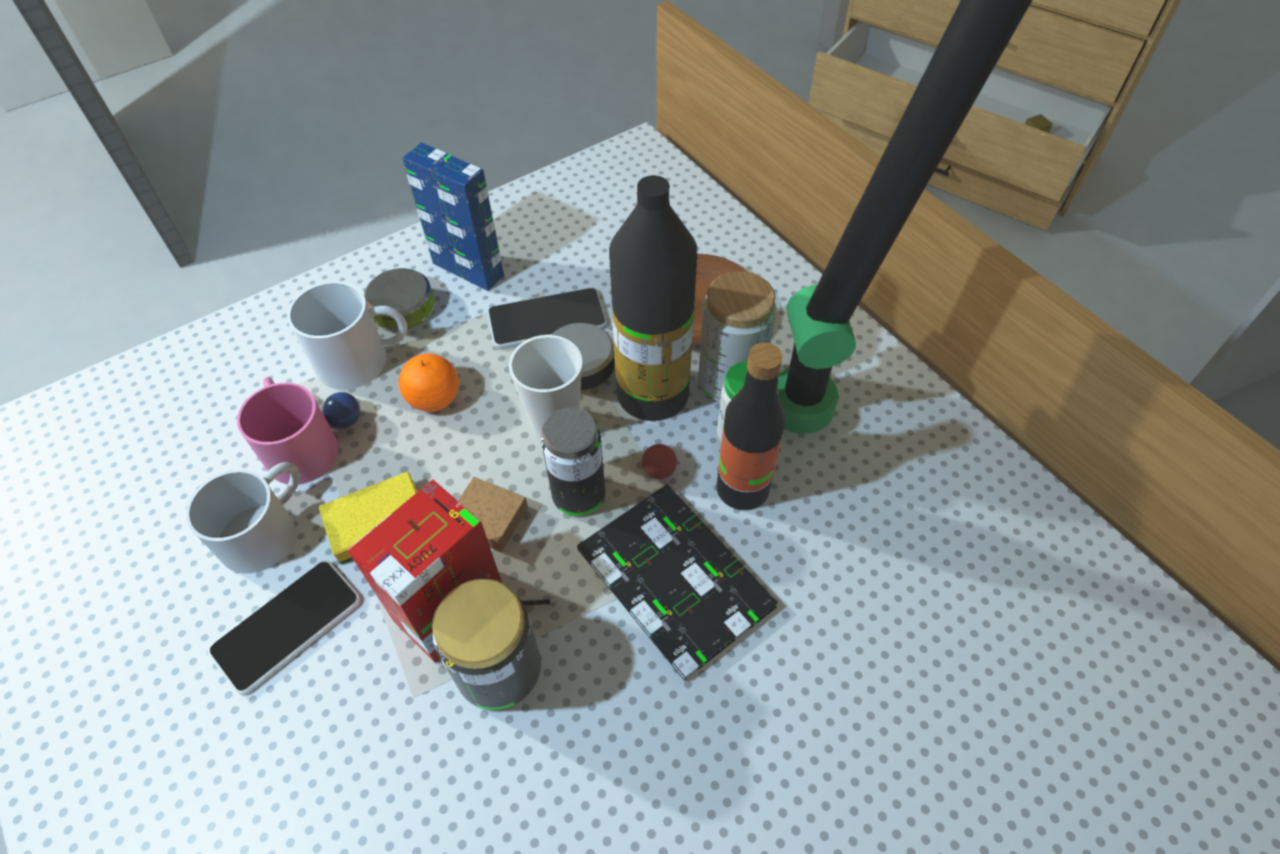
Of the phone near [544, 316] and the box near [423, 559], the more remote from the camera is the phone.
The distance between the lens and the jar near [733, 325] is 90.6 centimetres.
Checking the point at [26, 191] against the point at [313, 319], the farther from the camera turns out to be the point at [26, 191].
